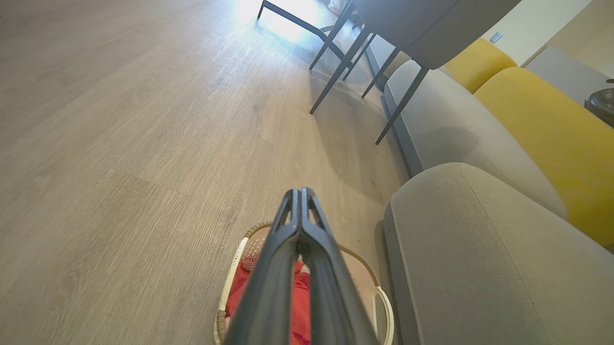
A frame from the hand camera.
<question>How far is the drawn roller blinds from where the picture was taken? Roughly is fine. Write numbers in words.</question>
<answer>No drawn roller blinds visible.</answer>
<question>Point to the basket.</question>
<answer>[240, 254]</answer>
